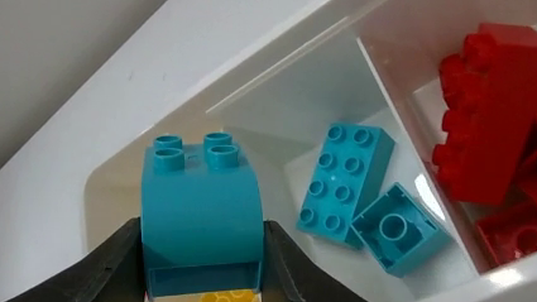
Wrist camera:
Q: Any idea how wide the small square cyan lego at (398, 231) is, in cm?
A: 3.2 centimeters
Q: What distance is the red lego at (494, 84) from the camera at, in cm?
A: 17.3 centimeters
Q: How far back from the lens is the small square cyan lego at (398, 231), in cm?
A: 23.8 centimeters
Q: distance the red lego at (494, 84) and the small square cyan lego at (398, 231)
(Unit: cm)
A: 8.9 centimeters
